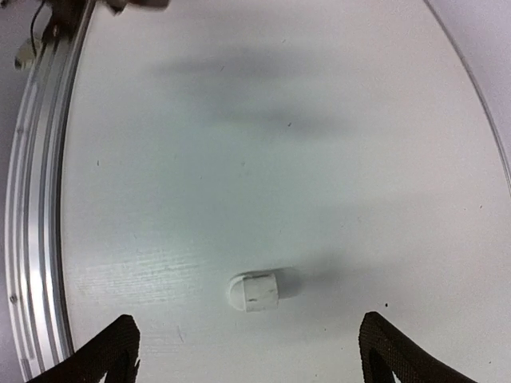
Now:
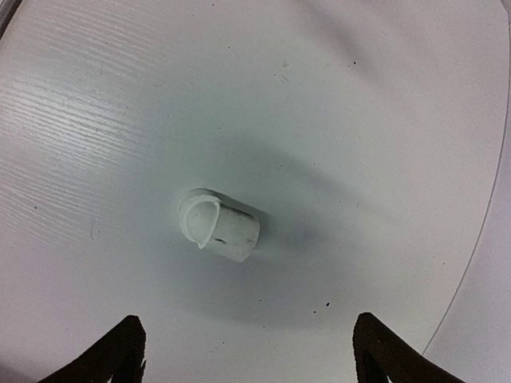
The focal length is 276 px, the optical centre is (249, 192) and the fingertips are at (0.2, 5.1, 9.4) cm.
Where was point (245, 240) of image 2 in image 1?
[268, 291]
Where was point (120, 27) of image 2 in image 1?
[130, 204]
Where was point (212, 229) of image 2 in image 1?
[243, 296]
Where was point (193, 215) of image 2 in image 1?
[233, 293]
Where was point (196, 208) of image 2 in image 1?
[233, 288]
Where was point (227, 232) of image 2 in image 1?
[253, 293]
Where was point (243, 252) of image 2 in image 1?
[272, 300]
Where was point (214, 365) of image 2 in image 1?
out of view
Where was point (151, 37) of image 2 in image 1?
[151, 201]
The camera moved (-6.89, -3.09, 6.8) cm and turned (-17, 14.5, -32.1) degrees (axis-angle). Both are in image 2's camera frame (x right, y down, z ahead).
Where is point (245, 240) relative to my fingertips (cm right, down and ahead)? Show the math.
In image 1: (268, 291)
Lens distortion: small
Corrected for the turn = (268, 291) rotated by (17, -14.5, 32.1) degrees = (169, 187)
Shift in x = 169 - 245 = -76 px
Pixels from centre = 169 - 249 = -80 px
Depth = (focal length * move right - pixels from centre * move ahead) / shift = (276 * (-6.89) - (-80) * 6.8) / (-76) = (-1901.64 - (-544)) / (-76) = -1357.64 / (-76) = 17.9 cm
Right of the camera = (x - centre x) * depth / focal length = (245 - 249) * 17.9 / 276 = -0.3 cm
Down from the camera = (y - centre y) * depth / focal length = (240 - 192) * 17.9 / 276 = 3.1 cm
Offset = (right, down, depth) - fingertips = (-0.3, 3.1, 17.9) - (0.2, 5.1, 9.4) = (-0.5, -2.0, 8.5) cm
If I closed now, would that point be between the fingertips? no
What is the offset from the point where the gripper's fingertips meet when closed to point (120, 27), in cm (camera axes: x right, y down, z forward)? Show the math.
In image 1: (130, 204)
Lens distortion: too large to triangulate
Estimated depth: about 17.1 cm
Right of the camera: about -10.0 cm
Down from the camera: about -12.8 cm
Offset = (right, down, depth) - fingertips = (-10.0, -12.8, 17.1) - (0.2, 5.1, 9.4) = (-10.2, -17.9, 7.7) cm
If I closed now, would that point be between the fingertips? no
